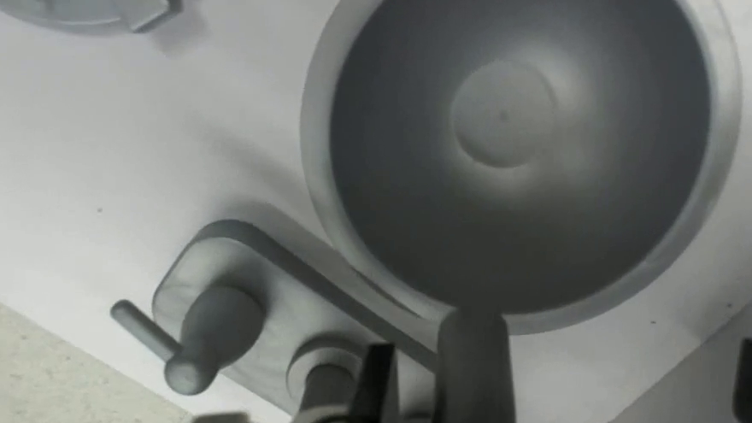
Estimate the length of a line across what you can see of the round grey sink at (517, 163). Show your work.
Physical size ≈ 16.9 cm
Edge pixels: (302, 163), (730, 163)
Size in the image = 730 − 302 = 428 px
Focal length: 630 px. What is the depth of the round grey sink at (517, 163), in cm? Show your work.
Depth = focal length × physical size / size in the image = 630 × 16.9 / 428 = 24.9 cm
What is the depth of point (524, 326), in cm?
27.6
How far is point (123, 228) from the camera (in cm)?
27.4
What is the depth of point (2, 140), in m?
0.257
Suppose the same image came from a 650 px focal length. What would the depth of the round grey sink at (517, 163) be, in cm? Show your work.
Depth = focal length × physical size / size in the image = 650 × 16.9 / 428 = 25.7 cm
